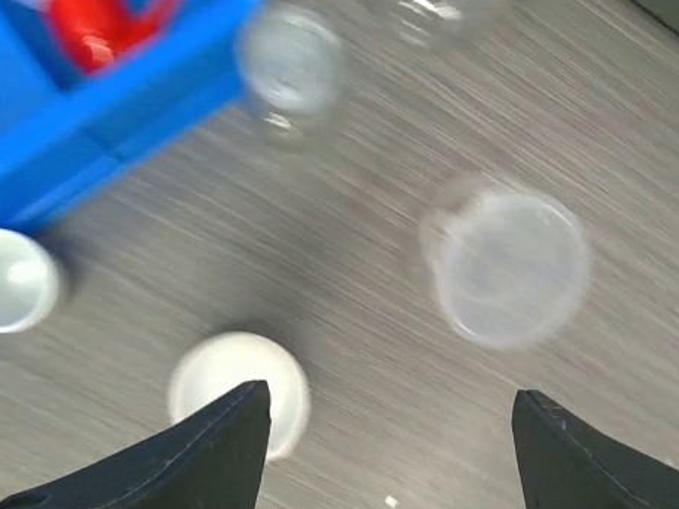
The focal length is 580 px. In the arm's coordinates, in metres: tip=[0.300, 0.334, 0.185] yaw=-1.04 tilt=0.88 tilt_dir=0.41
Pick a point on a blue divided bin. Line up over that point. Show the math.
Blue divided bin: pixel (28, 134)
Where the gripper would land: (348, 366)
Error right in the picture: about -0.122 m
Error up in the picture: about 0.089 m
Picture right, in the arm's axes = (cos(yaw), sin(yaw)) = (cos(-1.04), sin(-1.04)) = (0.506, -0.862)
Picture up, in the arm's axes = (-sin(yaw), cos(yaw)) = (0.862, 0.506)
Move = error right * picture right + error up * picture up = -0.122 * (0.506, -0.862) + 0.089 * (0.862, 0.506) = (0.015, 0.150) m
Target = tip + move = (0.300, 0.334) + (0.015, 0.150) = (0.315, 0.484) m
Distance to move = sqrt(0.015^2 + 0.150^2) = 0.151 m
Lined up already (within 0.02 m)? 0.151 >= 0.02, so no
